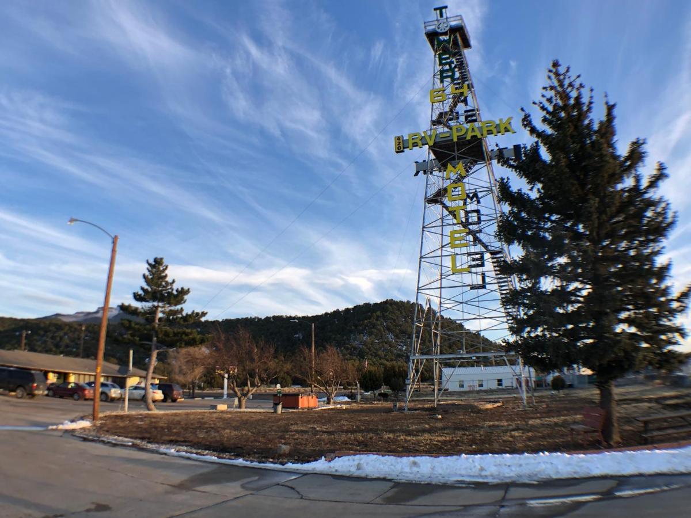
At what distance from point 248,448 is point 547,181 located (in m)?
10.6

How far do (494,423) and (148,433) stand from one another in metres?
12.0

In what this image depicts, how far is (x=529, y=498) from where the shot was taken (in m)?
7.32

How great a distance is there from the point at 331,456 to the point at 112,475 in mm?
4452

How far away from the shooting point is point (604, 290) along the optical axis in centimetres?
1139

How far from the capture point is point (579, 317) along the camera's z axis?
11.7 m

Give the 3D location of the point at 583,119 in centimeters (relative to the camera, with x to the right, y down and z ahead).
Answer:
(640, -375, 1286)

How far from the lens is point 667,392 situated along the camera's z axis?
87.1ft

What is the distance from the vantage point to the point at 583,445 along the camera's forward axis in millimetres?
11383

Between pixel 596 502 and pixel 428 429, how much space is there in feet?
31.4

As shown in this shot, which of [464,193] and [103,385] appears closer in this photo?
[464,193]

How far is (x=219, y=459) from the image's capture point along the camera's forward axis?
11.3 m

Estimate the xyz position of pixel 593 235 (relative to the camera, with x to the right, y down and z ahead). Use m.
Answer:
(6.26, -0.59, 12.09)

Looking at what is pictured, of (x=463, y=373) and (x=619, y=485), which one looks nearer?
(x=619, y=485)

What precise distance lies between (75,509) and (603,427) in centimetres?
1106

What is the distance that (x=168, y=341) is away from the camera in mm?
27906

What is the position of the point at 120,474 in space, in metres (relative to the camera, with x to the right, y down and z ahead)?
(-4.52, 4.33, 9.60)

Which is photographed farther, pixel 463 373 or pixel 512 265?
pixel 463 373

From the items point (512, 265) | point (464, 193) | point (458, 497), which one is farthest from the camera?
point (464, 193)

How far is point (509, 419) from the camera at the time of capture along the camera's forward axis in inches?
735

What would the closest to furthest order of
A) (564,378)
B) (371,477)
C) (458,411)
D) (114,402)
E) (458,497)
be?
(458,497) < (371,477) < (458,411) < (114,402) < (564,378)

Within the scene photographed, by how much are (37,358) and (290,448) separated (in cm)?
4554

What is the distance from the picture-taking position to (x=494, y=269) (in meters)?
14.6
